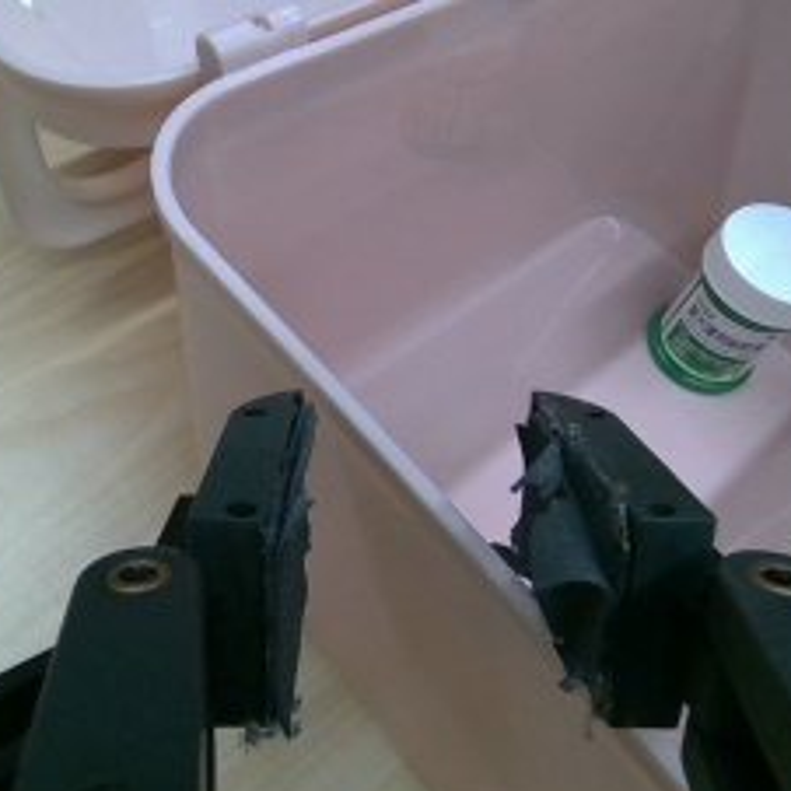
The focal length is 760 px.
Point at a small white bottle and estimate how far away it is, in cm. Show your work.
Pixel: (771, 278)
Edges: (704, 260), (778, 334)
Size in pixels = sqrt((778 - 704)**2 + (334 - 260)**2) = 105 px
Real size ~ 3.2 cm
Depth = focal length * real size / size in pixels = 760 * 3.2 / 105 = 23.2 cm
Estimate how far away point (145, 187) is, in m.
0.25
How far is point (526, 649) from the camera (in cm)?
8.5
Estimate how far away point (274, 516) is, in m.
0.08
